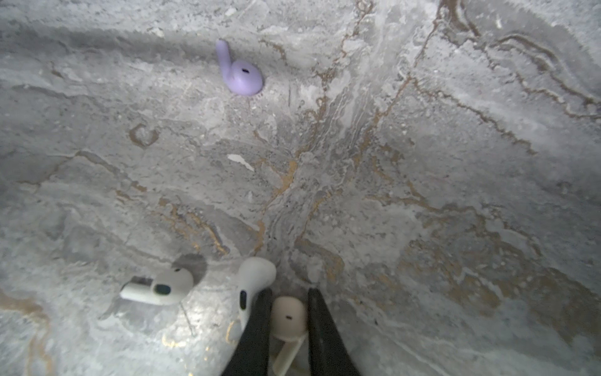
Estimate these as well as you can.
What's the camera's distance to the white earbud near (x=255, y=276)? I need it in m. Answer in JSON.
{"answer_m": 0.095}
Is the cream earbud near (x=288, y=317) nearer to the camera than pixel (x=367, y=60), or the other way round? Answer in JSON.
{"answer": "cream earbud near (x=288, y=317)"}
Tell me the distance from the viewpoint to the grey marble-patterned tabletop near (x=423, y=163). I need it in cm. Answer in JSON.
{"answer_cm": 10.7}
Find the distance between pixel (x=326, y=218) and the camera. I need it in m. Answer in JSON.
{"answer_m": 0.103}
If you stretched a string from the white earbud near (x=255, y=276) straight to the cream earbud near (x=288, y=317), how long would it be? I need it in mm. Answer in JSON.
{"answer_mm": 21}
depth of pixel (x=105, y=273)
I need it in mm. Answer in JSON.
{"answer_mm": 99}
